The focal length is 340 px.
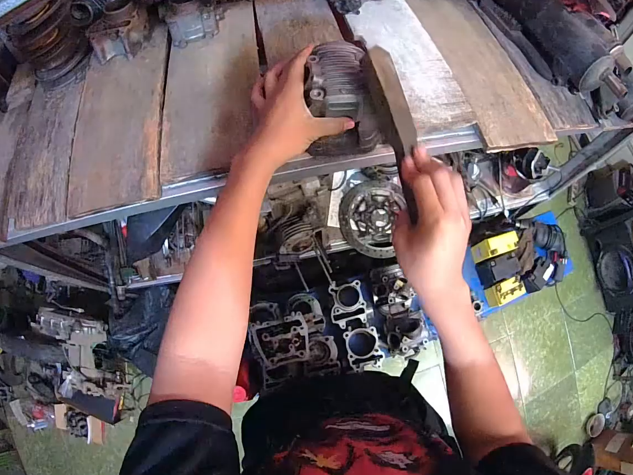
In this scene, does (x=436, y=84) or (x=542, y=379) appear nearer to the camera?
(x=436, y=84)

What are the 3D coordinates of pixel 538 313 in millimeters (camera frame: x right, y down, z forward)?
(1156, 421, 1490)

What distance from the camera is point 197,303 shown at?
13.01 inches

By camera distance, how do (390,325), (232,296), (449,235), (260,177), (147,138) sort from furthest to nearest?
(390,325) → (147,138) → (260,177) → (232,296) → (449,235)

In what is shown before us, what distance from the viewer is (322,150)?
0.483 meters

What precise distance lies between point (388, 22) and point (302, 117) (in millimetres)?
351

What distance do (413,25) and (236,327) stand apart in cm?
62.1

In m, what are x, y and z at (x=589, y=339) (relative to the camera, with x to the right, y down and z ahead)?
(1.539, 0.619, 1.425)

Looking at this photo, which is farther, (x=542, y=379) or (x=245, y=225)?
(x=542, y=379)

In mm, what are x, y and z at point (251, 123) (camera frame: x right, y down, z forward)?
(-97, -167, 483)

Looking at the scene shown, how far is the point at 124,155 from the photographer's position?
0.459 metres

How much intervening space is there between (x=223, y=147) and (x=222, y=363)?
29.5cm

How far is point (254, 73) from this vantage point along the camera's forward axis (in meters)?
0.524

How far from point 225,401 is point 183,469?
3.50 inches

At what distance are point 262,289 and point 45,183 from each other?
4.221 feet

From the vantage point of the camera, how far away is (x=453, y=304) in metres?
0.342

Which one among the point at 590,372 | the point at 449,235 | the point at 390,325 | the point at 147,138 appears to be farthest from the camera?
the point at 590,372

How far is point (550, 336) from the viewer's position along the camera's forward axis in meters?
1.442

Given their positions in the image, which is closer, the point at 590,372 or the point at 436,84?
the point at 436,84

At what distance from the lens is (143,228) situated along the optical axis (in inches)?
31.89

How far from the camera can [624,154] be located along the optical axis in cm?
133.5

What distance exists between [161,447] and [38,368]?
1728 mm

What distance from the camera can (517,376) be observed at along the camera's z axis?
4.616ft
